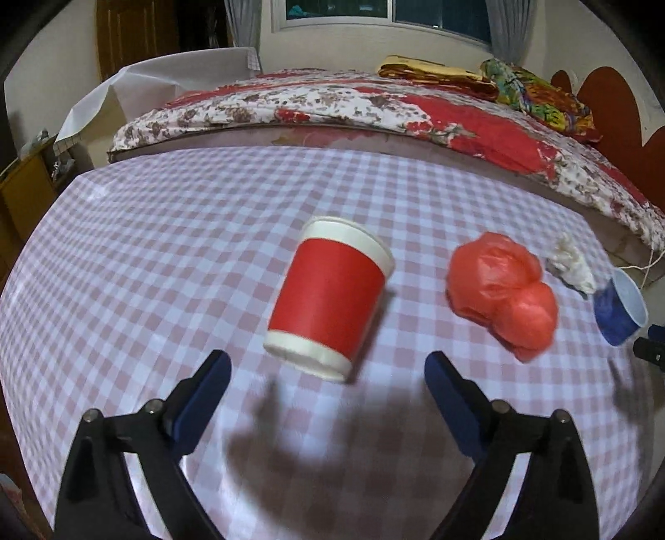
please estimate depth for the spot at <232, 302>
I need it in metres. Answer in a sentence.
Along the camera's viewing axis, the spot at <232, 302> is 0.196 metres out.
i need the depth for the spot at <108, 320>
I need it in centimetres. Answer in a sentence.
The camera is separated from the spot at <108, 320> by 17.9 centimetres.
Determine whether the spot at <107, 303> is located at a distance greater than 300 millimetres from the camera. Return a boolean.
False
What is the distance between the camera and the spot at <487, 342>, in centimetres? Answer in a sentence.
The spot at <487, 342> appears at a camera distance of 16.7 centimetres.
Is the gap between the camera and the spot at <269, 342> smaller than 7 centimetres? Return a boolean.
False
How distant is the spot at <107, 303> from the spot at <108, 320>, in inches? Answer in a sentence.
The spot at <108, 320> and the spot at <107, 303> sit about 1.0 inches from each other.
